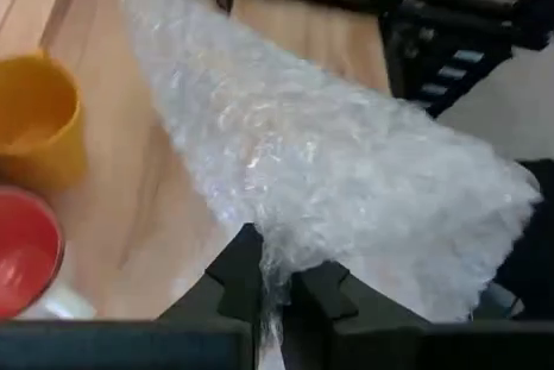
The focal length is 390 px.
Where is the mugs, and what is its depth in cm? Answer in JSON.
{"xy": [18, 115], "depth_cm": 35.8}
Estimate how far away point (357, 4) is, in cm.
55.4
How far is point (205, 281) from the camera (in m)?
0.07
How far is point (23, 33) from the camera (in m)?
0.43
